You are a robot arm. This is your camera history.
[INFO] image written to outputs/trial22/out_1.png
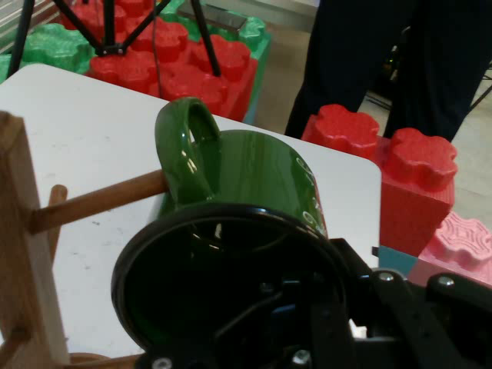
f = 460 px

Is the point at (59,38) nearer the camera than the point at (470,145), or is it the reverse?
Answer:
The point at (59,38).
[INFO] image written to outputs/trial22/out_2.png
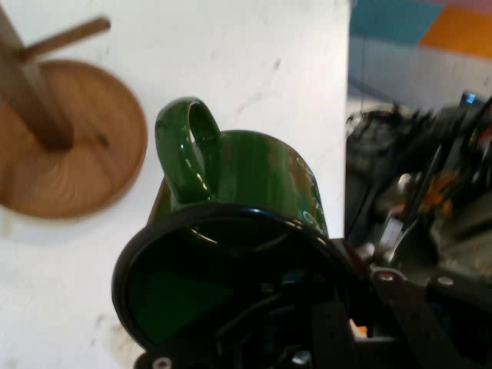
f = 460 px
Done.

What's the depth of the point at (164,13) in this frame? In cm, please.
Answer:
About 45.8 cm.
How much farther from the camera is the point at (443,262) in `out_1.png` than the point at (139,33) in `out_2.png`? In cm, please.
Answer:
50.5 cm.
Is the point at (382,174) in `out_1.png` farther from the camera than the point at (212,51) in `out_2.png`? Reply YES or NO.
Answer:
YES.
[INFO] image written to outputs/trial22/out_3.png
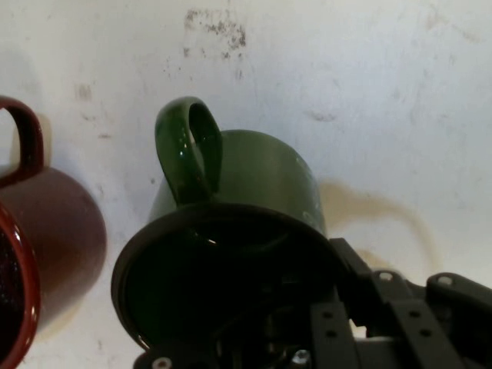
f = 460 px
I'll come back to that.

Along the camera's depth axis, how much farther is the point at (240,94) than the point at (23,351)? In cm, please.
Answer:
About 6.7 cm.
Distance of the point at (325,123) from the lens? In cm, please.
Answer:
About 24.7 cm.
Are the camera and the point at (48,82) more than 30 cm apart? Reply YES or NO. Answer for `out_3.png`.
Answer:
NO.
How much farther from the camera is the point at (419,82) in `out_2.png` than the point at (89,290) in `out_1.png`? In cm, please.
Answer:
59.7 cm.
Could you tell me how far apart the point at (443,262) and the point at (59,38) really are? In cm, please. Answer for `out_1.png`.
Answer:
About 90.2 cm.
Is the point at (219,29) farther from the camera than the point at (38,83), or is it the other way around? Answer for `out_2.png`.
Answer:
The point at (219,29).
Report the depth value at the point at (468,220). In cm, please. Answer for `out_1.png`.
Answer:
About 103.3 cm.
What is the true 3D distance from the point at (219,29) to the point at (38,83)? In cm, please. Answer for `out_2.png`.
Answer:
About 19.8 cm.
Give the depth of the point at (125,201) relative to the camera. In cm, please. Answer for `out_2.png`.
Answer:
About 39.6 cm.
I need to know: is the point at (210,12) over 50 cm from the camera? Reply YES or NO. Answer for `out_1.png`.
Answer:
YES.
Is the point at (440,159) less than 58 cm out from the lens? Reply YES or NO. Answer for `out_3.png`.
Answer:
YES.
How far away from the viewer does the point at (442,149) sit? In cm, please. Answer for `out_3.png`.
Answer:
About 24.3 cm.
